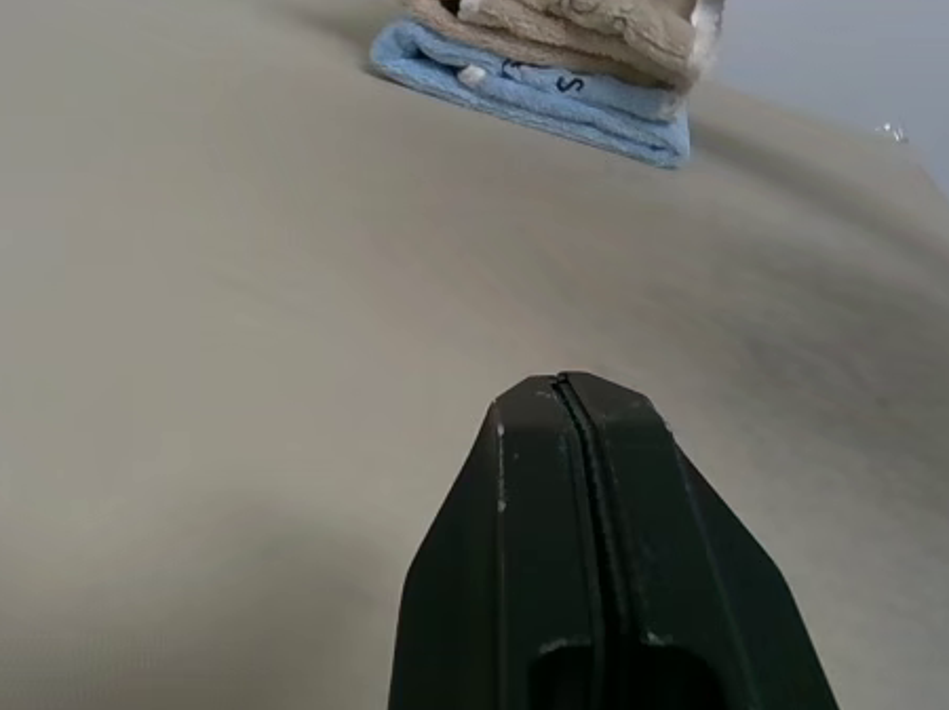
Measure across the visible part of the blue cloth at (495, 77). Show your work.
True size ≈ 15.6 cm
Endpoints: (376, 41), (688, 136)
Size in pixels = √((688 − 376)² + (136 − 41)²) = 326 px
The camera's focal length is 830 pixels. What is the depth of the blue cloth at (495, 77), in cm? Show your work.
Depth = focal length × true size / size in pixels = 830 × 15.6 / 326 = 39.7 cm
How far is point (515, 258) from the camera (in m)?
0.264
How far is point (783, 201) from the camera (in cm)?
40.2
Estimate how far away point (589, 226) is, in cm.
30.6
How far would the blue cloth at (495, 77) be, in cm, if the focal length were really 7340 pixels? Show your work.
Depth = focal length × true size / size in pixels = 7340 × 15.6 / 326 = 351.2 cm
